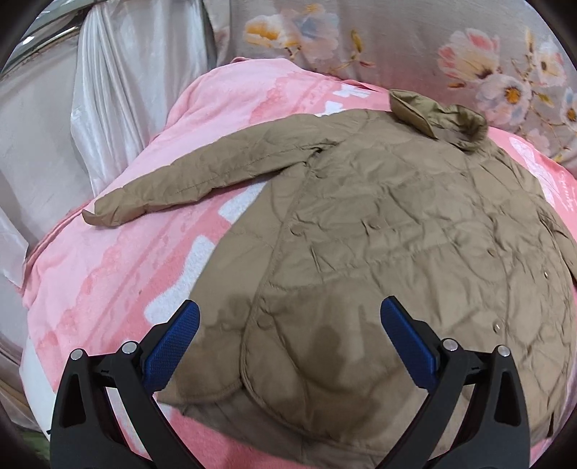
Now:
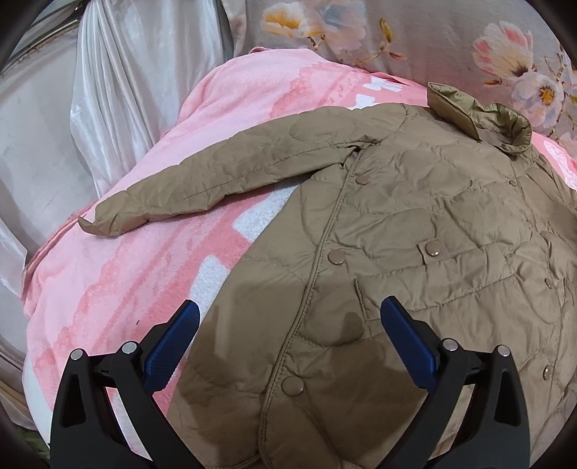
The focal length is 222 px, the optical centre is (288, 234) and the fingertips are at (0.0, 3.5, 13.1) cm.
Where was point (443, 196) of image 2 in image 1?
[388, 184]
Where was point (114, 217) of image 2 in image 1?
[116, 209]
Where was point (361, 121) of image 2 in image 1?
[325, 126]
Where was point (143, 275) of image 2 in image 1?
[143, 255]
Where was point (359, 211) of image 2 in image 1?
[315, 196]
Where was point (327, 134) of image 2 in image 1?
[295, 138]
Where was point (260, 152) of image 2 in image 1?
[240, 154]
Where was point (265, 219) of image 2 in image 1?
[244, 206]
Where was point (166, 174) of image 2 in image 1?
[159, 173]
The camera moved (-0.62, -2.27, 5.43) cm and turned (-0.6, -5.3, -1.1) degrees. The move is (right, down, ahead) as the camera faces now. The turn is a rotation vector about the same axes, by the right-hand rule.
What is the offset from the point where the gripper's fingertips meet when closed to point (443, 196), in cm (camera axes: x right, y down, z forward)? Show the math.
Match in image 1: (388, 184)
Lens distortion: too large to triangulate
Depth ≈ 16.9 cm
Right of the camera ≈ 14.5 cm
Down from the camera ≈ -3.5 cm
From the fingertips = (right, down, depth) - fingertips = (14.5, -3.5, 16.9) - (0.0, 3.5, 13.1) = (14.5, -7.0, 3.8) cm
Between the fingers? no
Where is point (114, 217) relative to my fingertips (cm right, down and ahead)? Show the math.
Match in image 1: (116, 209)
Lens distortion: too large to triangulate
Depth ≈ 22.6 cm
Right of the camera ≈ -22.8 cm
Down from the camera ≈ -2.2 cm
From the fingertips = (right, down, depth) - fingertips = (-22.8, -2.2, 22.6) - (0.0, 3.5, 13.1) = (-22.8, -5.7, 9.5) cm
Between the fingers? no
